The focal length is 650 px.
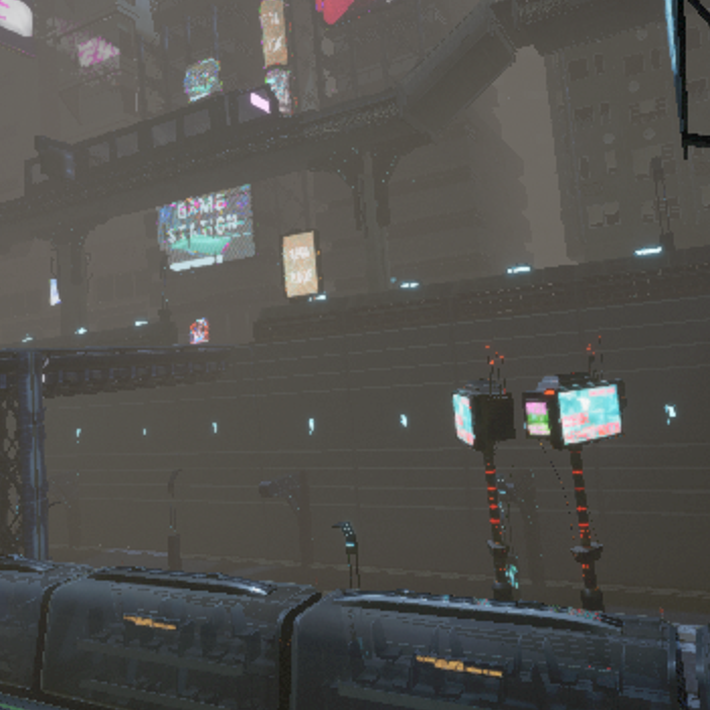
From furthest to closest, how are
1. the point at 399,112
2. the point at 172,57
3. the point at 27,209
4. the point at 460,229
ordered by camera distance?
the point at 172,57 → the point at 27,209 → the point at 460,229 → the point at 399,112

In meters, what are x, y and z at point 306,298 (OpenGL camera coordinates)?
(-2.78, 3.39, -37.28)

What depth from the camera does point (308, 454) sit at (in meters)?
35.5

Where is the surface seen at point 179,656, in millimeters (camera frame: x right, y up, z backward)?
(-4558, -7746, -17524)

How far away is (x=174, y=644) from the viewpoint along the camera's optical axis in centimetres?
1761

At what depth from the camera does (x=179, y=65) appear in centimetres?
5472

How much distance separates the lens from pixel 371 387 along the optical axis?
33694 mm

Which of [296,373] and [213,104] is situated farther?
[213,104]

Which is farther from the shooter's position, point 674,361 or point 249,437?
point 249,437

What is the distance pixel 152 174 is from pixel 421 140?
17.8 metres

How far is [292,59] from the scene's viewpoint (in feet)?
158

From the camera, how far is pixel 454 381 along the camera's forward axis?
104 feet

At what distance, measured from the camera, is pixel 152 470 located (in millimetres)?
40822

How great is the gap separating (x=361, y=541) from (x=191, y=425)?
12622 millimetres

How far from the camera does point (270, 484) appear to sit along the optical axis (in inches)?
1279

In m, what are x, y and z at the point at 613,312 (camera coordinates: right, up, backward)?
(11.30, 1.94, -28.04)

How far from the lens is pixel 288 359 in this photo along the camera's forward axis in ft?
118

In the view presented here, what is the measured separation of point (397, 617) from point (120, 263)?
156 ft

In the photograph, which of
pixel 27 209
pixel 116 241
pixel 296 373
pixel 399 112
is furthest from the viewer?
pixel 116 241

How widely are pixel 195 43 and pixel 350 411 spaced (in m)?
37.6

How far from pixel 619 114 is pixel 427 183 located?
13009mm

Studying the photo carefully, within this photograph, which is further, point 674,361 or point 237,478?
point 237,478

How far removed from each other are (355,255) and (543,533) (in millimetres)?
23505
